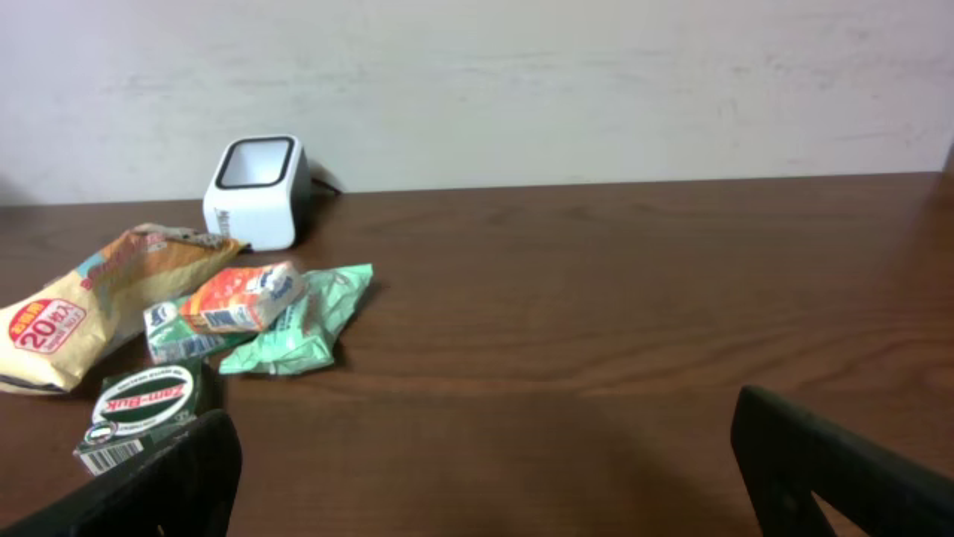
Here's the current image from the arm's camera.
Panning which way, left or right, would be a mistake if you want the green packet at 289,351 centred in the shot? right
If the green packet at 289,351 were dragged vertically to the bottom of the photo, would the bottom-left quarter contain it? yes
